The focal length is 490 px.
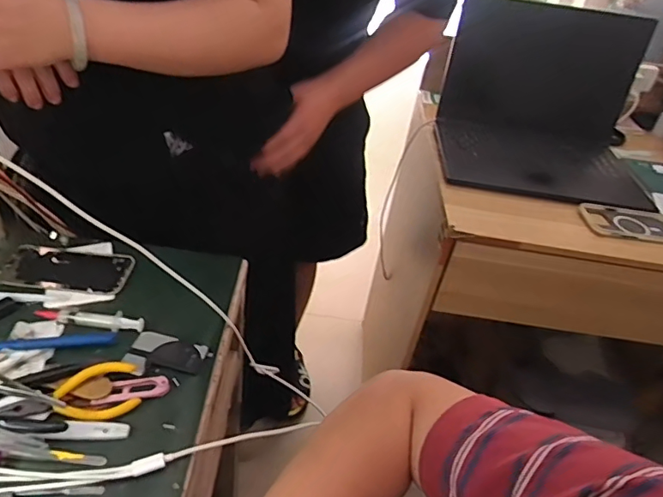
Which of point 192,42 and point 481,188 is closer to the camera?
point 192,42

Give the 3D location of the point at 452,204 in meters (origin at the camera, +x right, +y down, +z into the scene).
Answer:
(0.186, -0.068, 0.769)

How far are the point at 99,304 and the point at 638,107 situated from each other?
1.194m

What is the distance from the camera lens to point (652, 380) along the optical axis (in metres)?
1.206

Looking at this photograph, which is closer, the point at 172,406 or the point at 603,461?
the point at 603,461

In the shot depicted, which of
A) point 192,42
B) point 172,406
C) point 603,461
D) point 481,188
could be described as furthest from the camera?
point 481,188

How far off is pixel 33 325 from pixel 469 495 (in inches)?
17.95

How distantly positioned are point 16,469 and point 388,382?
0.312 metres

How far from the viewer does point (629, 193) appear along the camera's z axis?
856 mm

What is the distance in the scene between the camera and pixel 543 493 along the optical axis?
27.8cm

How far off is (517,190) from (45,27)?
0.711m

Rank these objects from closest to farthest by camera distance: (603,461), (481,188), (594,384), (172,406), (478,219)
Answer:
(603,461) → (172,406) → (478,219) → (481,188) → (594,384)

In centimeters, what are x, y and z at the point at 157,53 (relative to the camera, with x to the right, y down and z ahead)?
(-18.5, -20.7, 51.5)

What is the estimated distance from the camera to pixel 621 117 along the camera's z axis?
1.107 m

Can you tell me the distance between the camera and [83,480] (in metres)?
0.395

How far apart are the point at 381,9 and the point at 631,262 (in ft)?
1.815

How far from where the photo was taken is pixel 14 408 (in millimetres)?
426

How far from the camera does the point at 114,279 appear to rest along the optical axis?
576mm

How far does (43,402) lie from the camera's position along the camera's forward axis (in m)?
0.425

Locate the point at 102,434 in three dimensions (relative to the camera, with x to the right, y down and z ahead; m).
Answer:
(-0.202, 0.163, 0.425)

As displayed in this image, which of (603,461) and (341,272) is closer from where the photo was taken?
(603,461)

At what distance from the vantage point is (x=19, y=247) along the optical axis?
1.989ft

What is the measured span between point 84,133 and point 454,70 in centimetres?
89.2
